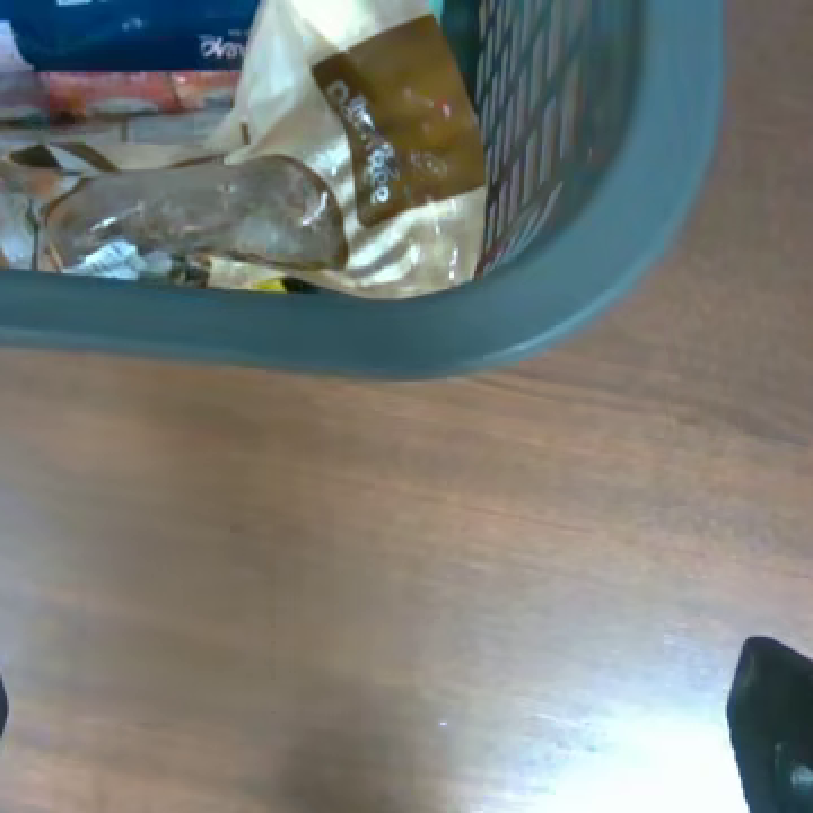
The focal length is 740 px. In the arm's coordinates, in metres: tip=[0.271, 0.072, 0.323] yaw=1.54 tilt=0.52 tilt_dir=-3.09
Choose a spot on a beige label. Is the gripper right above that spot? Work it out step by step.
Beige label: pixel (391, 89)
Going straight down, the gripper lands at: (396, 516)
Gap right in the image: about 0.000 m
Gap up in the image: about 0.175 m
Image right, in the arm's axes = (cos(yaw), sin(yaw)) = (cos(1.54), sin(1.54)) = (0.031, 1.000)
Image up, in the arm's axes = (-sin(yaw), cos(yaw)) = (-1.000, 0.031)
Move = gap right * image right + gap up * image up = 0.000 * (0.031, 1.000) + 0.175 * (-1.000, 0.031) = (-0.175, 0.005) m
Goal = tip + move = (0.271, 0.072) + (-0.175, 0.005) = (0.096, 0.077) m
Length of the move = sqrt((-0.175)^2 + 0.005^2) = 0.175 m
Lined up (within 0.02 m)? 0.175 >= 0.02, so no
